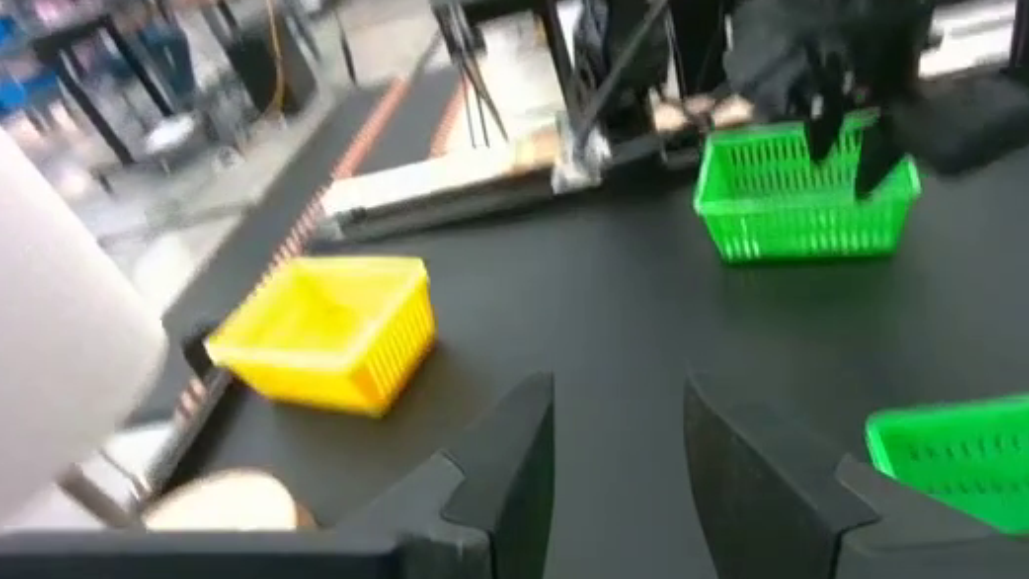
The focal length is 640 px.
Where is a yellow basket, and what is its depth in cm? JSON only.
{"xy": [326, 338], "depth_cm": 57.0}
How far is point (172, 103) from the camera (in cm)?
379.2
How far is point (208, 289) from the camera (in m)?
2.278
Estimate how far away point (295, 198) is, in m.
2.731
